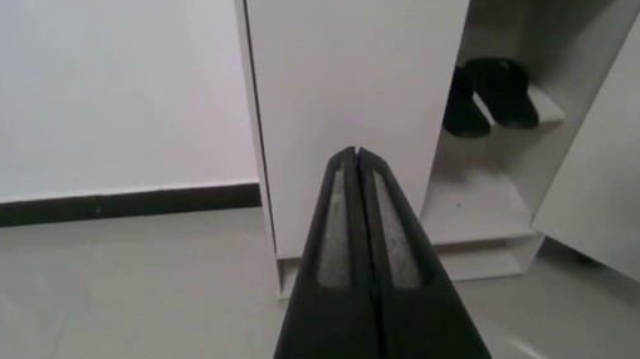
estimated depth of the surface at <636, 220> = 620 mm
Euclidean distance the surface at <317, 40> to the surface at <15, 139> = 698 mm
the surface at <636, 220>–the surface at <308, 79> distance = 550 mm
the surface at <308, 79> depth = 487 mm
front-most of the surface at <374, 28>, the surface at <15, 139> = the surface at <374, 28>
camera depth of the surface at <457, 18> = 466 mm
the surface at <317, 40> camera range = 457 mm
